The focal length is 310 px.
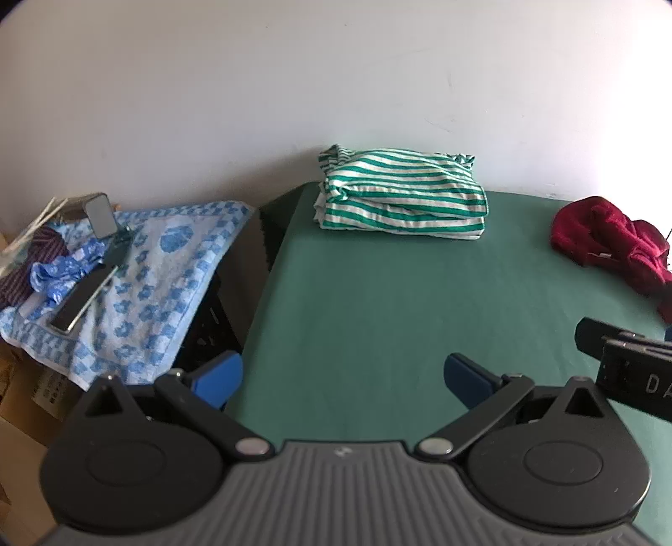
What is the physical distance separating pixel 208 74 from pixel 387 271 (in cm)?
50.4

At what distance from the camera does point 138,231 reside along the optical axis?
525 mm

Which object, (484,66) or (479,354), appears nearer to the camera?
(479,354)

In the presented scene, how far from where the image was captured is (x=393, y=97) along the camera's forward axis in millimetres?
505

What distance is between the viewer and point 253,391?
0.299 meters

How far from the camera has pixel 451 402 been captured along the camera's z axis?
0.288 metres

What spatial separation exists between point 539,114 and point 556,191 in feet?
0.660

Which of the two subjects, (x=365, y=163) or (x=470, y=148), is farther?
(x=470, y=148)

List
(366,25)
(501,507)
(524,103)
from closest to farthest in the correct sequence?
1. (501,507)
2. (366,25)
3. (524,103)

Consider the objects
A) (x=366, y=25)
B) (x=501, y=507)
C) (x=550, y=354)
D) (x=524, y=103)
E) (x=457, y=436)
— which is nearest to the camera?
(x=501, y=507)

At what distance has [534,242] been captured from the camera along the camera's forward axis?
478 millimetres

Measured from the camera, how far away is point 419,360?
1.067 feet

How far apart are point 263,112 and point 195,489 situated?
61.9cm

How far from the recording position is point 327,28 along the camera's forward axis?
41.6cm

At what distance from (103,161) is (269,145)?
1.503ft

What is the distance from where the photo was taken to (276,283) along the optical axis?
41.3cm

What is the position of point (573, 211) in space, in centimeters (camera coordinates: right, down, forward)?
(46.1, -14.3, 50.5)

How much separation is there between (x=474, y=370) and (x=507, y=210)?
1.784 feet

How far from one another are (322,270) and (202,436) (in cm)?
36.7

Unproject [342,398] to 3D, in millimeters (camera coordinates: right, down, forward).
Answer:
(-3, 115, 296)

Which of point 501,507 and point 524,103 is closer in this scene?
point 501,507

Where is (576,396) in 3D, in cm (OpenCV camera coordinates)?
(7.6, 3.8, 7.8)

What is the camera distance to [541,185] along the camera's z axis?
0.598m
